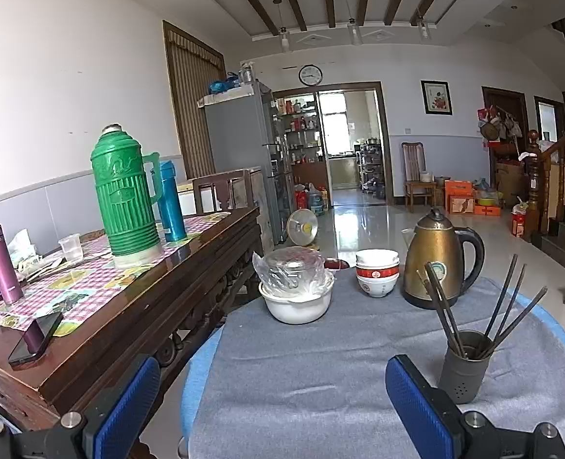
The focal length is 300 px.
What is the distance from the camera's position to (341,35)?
3.709 meters

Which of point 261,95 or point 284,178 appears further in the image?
point 284,178

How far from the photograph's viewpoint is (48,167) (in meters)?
1.173

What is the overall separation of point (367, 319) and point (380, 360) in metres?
0.150

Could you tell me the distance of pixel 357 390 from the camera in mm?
444

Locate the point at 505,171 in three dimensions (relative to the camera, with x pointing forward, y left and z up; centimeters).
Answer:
(378.1, -358.9, 108.9)

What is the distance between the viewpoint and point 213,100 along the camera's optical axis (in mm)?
2980

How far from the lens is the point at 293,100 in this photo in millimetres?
4654

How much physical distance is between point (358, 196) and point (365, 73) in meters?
2.116

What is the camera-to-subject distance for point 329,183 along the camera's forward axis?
480.9cm

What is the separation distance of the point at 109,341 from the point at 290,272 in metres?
0.395

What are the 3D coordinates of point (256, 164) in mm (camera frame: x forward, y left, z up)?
(3080, 261, 690)

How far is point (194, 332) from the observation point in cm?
66.0

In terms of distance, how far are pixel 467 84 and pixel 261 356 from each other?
530.2 centimetres

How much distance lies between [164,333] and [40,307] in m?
0.289

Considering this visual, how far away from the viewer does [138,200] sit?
0.619m

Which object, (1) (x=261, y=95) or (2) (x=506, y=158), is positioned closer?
(1) (x=261, y=95)

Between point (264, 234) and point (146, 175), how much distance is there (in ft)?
6.879

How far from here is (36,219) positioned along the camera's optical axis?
1070mm

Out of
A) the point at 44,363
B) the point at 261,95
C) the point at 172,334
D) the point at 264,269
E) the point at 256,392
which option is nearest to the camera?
the point at 44,363

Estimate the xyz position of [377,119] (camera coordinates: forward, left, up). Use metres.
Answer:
(4.540, -1.549, 1.848)

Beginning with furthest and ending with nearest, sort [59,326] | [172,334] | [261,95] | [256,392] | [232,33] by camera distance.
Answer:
[232,33] > [261,95] > [172,334] > [256,392] > [59,326]
